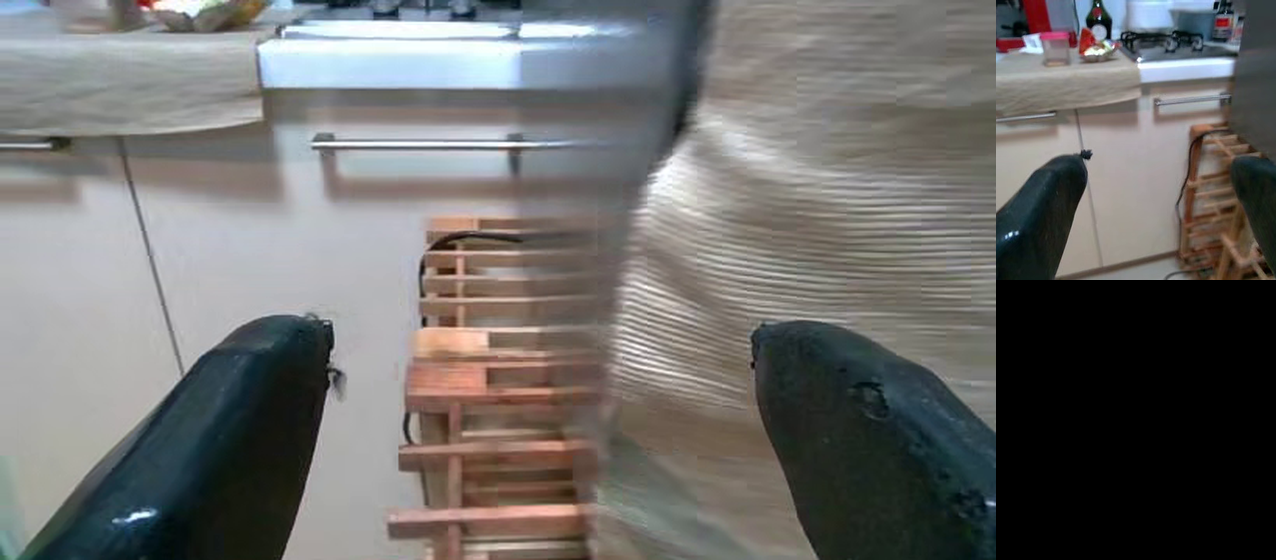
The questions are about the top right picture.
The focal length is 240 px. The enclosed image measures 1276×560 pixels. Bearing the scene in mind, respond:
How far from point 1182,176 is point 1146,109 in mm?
261

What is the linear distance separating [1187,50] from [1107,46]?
0.213m

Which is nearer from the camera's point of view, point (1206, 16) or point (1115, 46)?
point (1115, 46)

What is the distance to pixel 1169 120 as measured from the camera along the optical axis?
62.7 cm

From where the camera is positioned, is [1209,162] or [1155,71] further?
[1209,162]

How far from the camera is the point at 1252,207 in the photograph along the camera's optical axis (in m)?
0.087

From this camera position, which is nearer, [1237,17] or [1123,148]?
[1123,148]

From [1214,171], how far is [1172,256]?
0.449 meters

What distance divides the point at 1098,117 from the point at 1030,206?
53.6cm

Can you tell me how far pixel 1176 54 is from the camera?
601 mm

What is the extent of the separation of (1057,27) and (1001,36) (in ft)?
0.938

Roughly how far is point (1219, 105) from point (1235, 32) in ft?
1.341

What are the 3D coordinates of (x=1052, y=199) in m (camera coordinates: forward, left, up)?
(0.069, 0.024, -0.017)

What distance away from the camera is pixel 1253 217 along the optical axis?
87 mm

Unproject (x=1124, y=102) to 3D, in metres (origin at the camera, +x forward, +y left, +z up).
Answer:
(0.580, 0.028, 0.092)

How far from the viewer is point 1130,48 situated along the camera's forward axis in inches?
28.29

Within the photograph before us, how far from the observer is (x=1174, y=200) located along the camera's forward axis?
79.0 cm

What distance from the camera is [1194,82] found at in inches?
22.93

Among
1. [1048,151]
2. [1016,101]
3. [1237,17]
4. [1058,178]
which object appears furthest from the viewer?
[1237,17]

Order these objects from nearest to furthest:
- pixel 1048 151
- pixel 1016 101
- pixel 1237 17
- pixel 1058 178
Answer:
pixel 1058 178 → pixel 1016 101 → pixel 1048 151 → pixel 1237 17

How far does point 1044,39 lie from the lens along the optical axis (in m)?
0.527

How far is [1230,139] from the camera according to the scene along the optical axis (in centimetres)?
58.3

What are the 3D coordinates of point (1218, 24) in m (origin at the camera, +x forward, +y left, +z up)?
(0.866, -0.302, 0.425)
